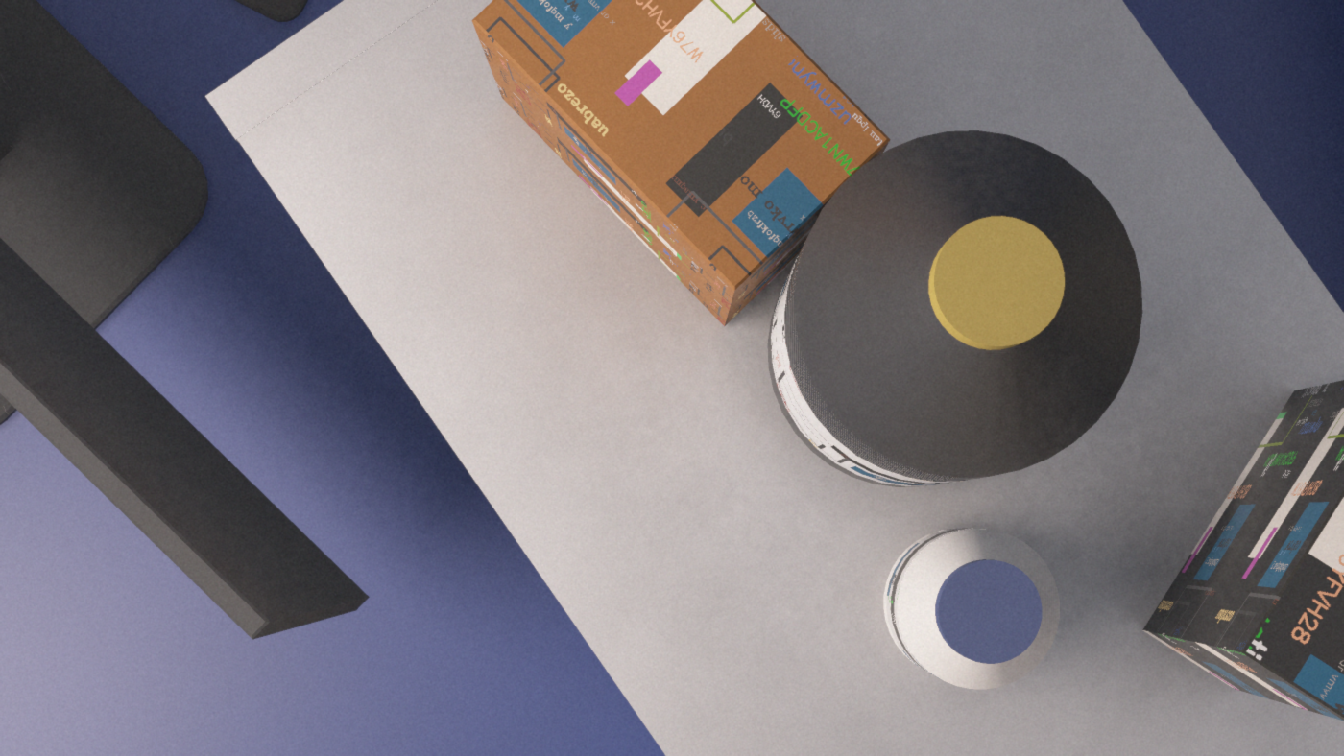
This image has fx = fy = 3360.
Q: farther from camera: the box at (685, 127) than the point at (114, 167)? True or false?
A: False
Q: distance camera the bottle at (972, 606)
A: I'd say 97.0 cm.
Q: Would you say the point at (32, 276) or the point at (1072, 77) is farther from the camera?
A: The point at (32, 276) is further.
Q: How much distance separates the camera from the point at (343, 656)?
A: That's 150.6 cm.
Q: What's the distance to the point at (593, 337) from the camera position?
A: Somewhere near 108.1 cm.
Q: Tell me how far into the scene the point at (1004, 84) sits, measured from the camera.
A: Roughly 108.4 cm from the viewpoint.
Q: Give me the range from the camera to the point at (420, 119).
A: That's 108.4 cm.
